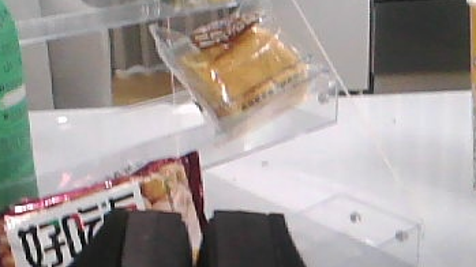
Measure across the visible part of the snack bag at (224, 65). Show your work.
Actual size: about 8.5 cm
Endpoints: (191, 93), (273, 27)
Apparent size = sqrt((273 - 191)^2 + (93 - 27)^2) = 105 px
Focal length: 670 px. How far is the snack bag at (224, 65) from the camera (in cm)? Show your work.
Distance = focal length * actual size / apparent size = 670 * 8.5 / 105 = 54.2 cm
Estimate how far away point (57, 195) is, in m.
0.37
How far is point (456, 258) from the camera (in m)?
0.53
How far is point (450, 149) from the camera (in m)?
0.74
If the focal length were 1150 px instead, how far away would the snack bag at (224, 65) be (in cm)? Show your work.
Distance = focal length * actual size / apparent size = 1150 * 8.5 / 105 = 93.1 cm
